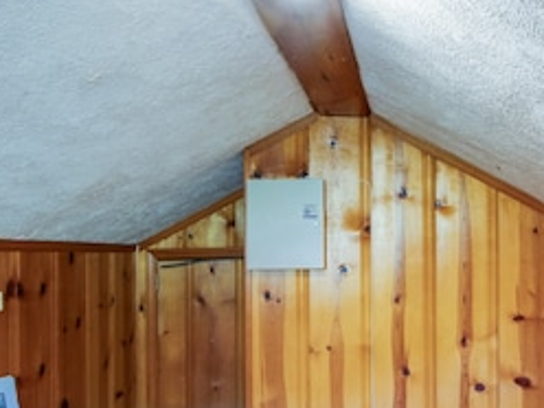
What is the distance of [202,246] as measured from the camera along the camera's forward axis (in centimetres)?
359

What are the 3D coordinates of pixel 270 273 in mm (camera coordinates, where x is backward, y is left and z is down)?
(-2811, -16, 315)

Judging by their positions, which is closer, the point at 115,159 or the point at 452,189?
the point at 115,159

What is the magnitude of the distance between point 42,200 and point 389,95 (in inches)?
49.0

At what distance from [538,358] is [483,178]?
0.84 meters

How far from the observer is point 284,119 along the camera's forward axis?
8.79 feet

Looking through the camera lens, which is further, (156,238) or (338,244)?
(156,238)

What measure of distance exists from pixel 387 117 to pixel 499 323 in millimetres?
1037

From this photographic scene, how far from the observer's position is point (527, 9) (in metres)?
1.03

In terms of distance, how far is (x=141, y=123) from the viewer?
2057 mm

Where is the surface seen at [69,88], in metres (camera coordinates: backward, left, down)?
(-1.63, 0.46, -0.27)

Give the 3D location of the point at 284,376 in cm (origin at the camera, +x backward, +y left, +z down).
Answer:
(-276, -7, 77)

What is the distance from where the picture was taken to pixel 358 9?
1.56 m

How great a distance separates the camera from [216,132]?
2.46 metres

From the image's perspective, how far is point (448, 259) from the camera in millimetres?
2661

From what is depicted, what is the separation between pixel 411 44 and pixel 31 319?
194cm

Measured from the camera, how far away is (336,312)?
2737mm

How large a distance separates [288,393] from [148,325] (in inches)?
46.8

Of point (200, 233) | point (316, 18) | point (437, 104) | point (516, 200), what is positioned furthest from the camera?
point (200, 233)

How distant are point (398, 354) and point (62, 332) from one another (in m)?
1.48

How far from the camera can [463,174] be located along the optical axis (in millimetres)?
2675

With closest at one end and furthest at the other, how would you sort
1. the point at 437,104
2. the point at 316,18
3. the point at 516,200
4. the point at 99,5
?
the point at 99,5 → the point at 316,18 → the point at 437,104 → the point at 516,200

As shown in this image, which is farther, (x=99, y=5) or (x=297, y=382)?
(x=297, y=382)
